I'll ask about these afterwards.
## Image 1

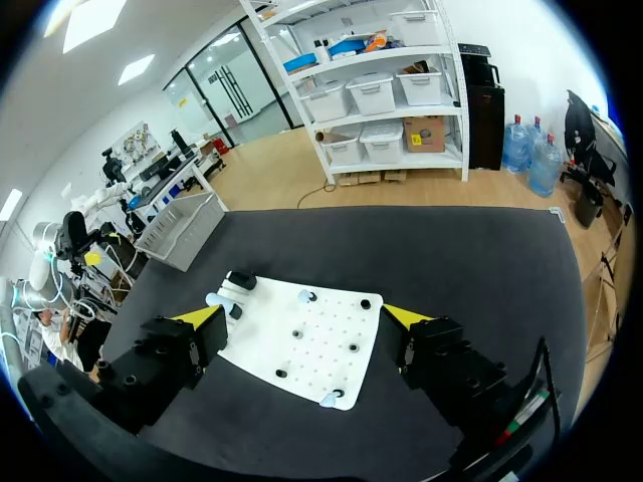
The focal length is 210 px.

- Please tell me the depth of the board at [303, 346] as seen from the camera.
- 0.8 ft
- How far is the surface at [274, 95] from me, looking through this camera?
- 10.0 ft
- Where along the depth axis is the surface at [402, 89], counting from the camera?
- 3.8 ft
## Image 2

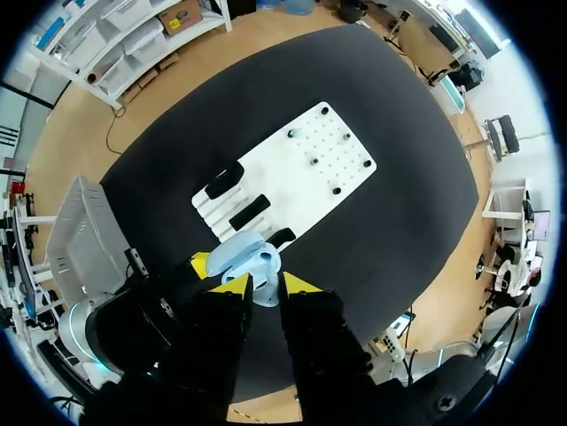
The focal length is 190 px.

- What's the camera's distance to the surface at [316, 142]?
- 1.0 ft
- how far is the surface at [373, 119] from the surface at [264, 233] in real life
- 1.0 ft
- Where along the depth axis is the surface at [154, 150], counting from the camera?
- 1.0 ft
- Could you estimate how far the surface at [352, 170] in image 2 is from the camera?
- 1.0 ft
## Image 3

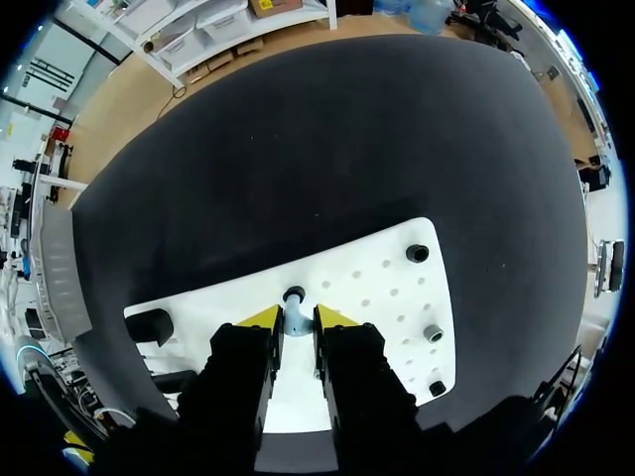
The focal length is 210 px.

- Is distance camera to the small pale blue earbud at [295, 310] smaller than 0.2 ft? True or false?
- False
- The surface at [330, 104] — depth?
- 0.5 ft
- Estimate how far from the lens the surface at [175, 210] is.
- 0.5 ft
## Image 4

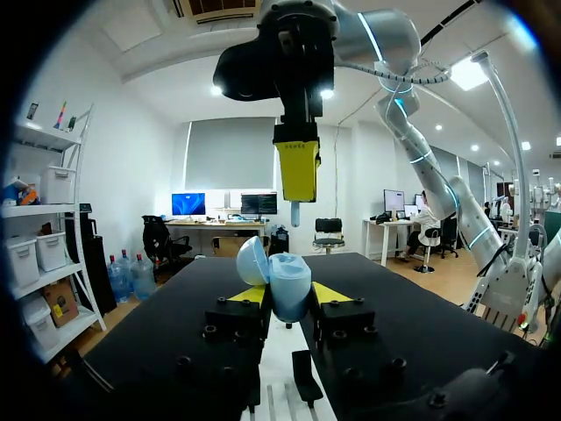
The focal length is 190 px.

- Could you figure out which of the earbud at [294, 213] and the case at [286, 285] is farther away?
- The earbud
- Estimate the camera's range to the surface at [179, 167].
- 8.9 ft
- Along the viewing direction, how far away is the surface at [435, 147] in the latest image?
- 10.4 ft
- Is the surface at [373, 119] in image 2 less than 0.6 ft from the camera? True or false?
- False
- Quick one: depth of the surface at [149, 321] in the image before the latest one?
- 0.4 ft
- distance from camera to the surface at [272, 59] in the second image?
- 1.0 ft
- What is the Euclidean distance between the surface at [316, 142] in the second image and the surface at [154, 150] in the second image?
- 1.0 ft
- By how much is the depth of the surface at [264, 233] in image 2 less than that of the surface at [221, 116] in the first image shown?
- 11.1 ft
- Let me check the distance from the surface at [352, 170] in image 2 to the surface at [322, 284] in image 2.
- 0.7 ft
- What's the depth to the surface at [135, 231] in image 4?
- 5.9 ft
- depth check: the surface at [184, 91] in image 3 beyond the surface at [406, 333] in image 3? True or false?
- True
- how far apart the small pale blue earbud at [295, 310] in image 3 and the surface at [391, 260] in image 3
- 0.2 ft
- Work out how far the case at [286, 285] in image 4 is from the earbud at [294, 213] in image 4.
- 0.2 ft
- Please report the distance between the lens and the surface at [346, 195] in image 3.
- 0.4 ft
